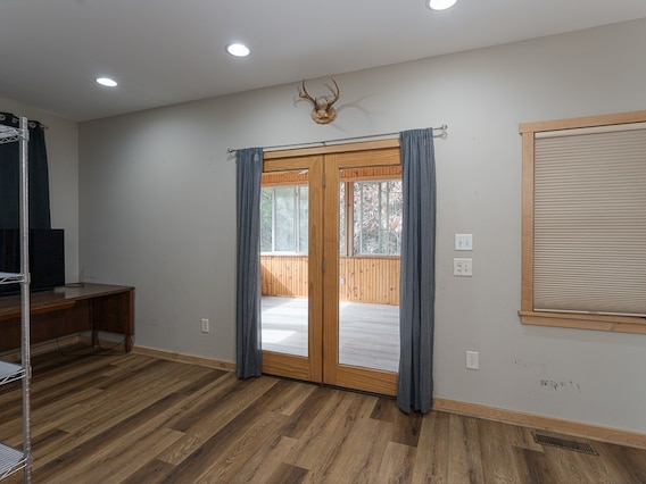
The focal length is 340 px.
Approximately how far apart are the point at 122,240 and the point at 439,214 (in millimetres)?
3485

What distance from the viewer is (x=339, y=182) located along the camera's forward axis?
294cm

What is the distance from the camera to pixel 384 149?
2.76 meters

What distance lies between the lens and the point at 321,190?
2987mm

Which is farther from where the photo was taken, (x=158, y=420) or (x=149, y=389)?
(x=149, y=389)

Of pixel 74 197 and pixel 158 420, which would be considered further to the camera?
pixel 74 197

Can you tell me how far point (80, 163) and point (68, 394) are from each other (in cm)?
276

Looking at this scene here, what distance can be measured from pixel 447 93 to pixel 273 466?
2.81 meters

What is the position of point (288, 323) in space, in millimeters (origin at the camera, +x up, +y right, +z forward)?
(-771, -326, 3226)

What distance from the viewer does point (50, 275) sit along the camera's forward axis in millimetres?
3711

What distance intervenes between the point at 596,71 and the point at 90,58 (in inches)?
145

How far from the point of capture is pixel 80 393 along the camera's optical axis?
2883mm

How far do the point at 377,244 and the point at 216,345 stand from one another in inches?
75.5

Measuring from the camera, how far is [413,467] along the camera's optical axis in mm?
1981

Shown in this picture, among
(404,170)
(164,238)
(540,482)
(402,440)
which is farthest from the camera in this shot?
(164,238)

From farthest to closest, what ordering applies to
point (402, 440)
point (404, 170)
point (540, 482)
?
point (404, 170)
point (402, 440)
point (540, 482)

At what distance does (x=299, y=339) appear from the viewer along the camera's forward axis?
314 cm

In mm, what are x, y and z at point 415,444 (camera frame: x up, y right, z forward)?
(-1311, 600, 2191)

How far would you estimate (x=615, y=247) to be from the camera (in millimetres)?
2226

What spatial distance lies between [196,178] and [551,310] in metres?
3.32

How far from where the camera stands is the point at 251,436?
2286 mm

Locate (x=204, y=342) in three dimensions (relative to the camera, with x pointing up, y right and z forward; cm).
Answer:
(-104, -122, 352)

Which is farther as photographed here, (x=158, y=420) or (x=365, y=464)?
(x=158, y=420)
